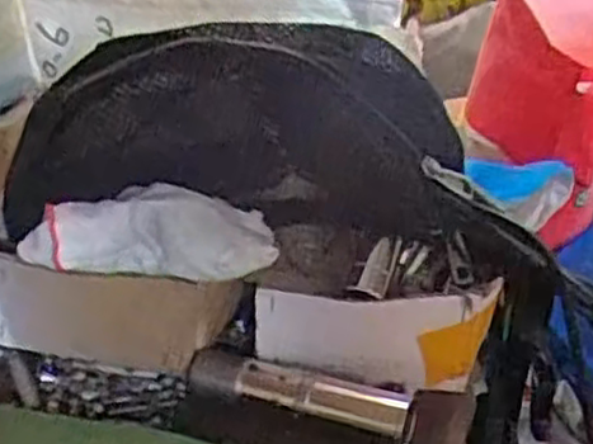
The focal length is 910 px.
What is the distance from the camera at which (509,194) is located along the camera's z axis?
0.848 meters

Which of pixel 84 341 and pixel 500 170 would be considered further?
pixel 500 170

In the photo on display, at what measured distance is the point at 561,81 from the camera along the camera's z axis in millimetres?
817

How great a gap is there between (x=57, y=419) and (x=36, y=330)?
64 mm

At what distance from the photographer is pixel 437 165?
0.479 metres

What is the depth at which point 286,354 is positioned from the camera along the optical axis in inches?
19.78

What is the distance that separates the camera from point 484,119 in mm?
966

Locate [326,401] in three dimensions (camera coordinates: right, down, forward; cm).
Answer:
(1.6, 9.4, 47.0)

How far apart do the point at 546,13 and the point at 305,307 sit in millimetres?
643

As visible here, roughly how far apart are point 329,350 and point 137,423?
10.9cm

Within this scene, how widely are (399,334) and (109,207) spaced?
0.167 meters

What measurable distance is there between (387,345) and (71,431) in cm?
17.0

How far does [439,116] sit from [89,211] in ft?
0.628

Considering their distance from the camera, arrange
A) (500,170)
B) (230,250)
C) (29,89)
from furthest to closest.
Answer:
(500,170)
(29,89)
(230,250)

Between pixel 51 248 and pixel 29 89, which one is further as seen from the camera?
pixel 29 89

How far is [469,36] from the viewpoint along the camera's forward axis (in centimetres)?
177.8

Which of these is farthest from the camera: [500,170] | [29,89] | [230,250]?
[500,170]

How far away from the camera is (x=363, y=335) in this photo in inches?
19.20

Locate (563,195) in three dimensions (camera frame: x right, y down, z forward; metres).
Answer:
(0.259, -0.025, 0.870)

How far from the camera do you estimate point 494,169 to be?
0.809 m

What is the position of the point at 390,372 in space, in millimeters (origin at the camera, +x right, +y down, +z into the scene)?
(52, 84, 499)

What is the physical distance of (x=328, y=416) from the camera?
467 mm

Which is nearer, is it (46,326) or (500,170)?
(46,326)
